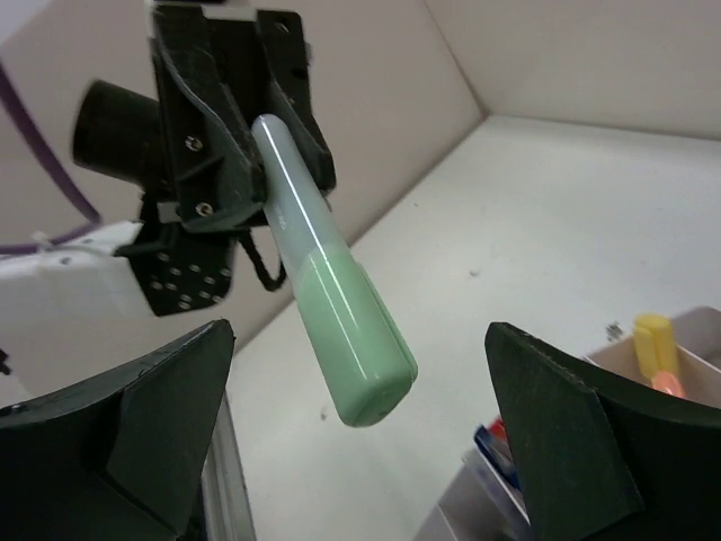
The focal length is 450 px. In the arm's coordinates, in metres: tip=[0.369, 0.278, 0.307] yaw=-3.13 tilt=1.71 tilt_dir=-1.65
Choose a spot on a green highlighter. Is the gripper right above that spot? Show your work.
Green highlighter: pixel (366, 361)
Spot straight below the gripper: (356, 330)
Error right in the image: about 0.016 m
Error up in the image: about -0.033 m
Image right, in the arm's axes = (cos(yaw), sin(yaw)) = (cos(-3.13), sin(-3.13)) = (-1.000, -0.012)
Image up, in the arm's axes = (-sin(yaw), cos(yaw)) = (0.012, -1.000)
Move = error right * image right + error up * image up = 0.016 * (-1.000, -0.012) + (-0.033) * (0.012, -1.000) = (-0.016, 0.033) m
Goal = tip + move = (0.369, 0.278) + (-0.016, 0.033) = (0.353, 0.311) m
Distance to move = sqrt((-0.016)^2 + 0.033^2) = 0.037 m
Lined up (within 0.02 m)? 0.037 >= 0.02, so no
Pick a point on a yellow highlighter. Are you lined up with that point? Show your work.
Yellow highlighter: pixel (657, 354)
Spot straight below the gripper: (356, 330)
Error right in the image: about 0.099 m
Error up in the image: about 0.091 m, ignoring height (the point only appears below the landing spot because of the viewpoint)
Image right, in the arm's axes = (cos(yaw), sin(yaw)) = (cos(-3.13), sin(-3.13)) = (-1.000, -0.012)
Image up, in the arm's axes = (-sin(yaw), cos(yaw)) = (0.012, -1.000)
Move = error right * image right + error up * image up = 0.099 * (-1.000, -0.012) + 0.091 * (0.012, -1.000) = (-0.098, -0.092) m
Goal = tip + move = (0.369, 0.278) + (-0.098, -0.092) = (0.271, 0.186) m
Distance to move = sqrt((-0.098)^2 + (-0.092)^2) = 0.134 m
Lined up (within 0.02 m)? 0.134 >= 0.02, so no
